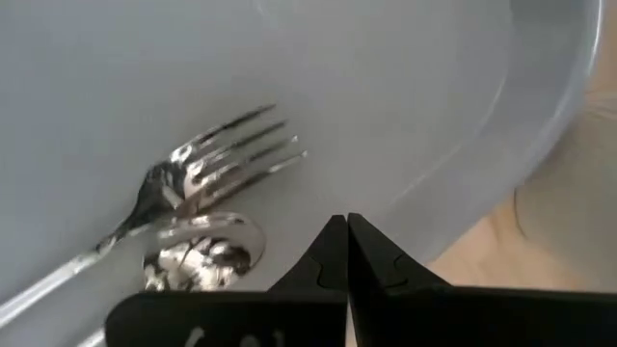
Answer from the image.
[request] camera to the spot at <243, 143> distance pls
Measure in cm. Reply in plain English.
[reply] The depth of the spot at <243, 143> is 13.5 cm.
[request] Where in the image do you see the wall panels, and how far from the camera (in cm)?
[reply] No wall panels in view, so I can't say.
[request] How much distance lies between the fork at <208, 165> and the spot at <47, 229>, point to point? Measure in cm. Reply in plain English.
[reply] The segment joining the fork at <208, 165> and the spot at <47, 229> has a length of 6.7 cm.
